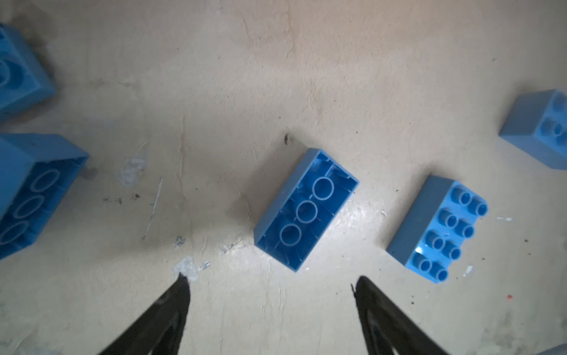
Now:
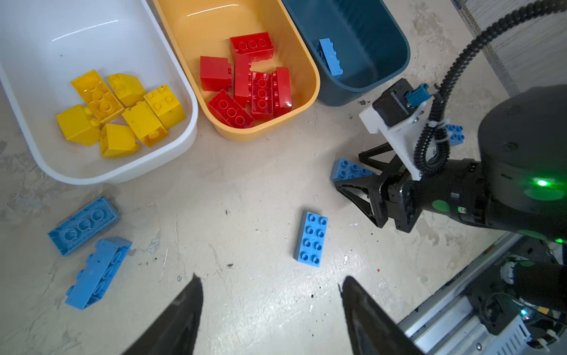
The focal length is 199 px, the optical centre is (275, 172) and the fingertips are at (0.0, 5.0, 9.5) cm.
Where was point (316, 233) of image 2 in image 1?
[458, 227]
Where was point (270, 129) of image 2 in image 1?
out of view
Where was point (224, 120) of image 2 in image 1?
out of view
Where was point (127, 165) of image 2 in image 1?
out of view
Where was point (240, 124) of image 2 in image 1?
out of view
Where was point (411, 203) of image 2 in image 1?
out of view
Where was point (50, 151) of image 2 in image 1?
out of view
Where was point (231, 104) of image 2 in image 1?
out of view
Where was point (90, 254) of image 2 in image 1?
out of view
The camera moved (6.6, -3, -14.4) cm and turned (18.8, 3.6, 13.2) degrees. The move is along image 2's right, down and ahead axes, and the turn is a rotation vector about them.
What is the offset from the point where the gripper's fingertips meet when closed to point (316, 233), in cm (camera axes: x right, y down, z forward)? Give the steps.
Match in image 1: (458, 227)
Lens distortion: small
Corrected for the turn = (458, 227) rotated by (-18.8, -3.6, -13.2) degrees = (471, 253)
Shift in x = 471 - 316 = 155 px
Pixels from centre = 471 - 275 = 196 px
Depth = (focal length · move right - pixels from centre · move ahead) / shift = (199 · 6.6 - 196 · (-14.4)) / 155 = (1313.4 - (-2822.4)) / 155 = 4135.8 / 155 = 26.7 cm
Right of the camera ≈ 5.6 cm
Down from the camera ≈ 7.6 cm
From the fingertips = (right, down, depth) - fingertips = (5.6, 7.6, 26.7) - (0.0, 5.0, 9.5) = (5.6, 2.6, 17.2) cm
Between the fingers? no
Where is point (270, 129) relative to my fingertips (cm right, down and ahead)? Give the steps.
Match in image 1: out of view, so can't triangulate
Depth ≈ 26.3 cm
Right of the camera ≈ -0.5 cm
Down from the camera ≈ -5.4 cm
From the fingertips = (right, down, depth) - fingertips = (-0.5, -5.4, 26.3) - (0.0, 5.0, 9.5) = (-0.5, -10.4, 16.8) cm
Between the fingers? no
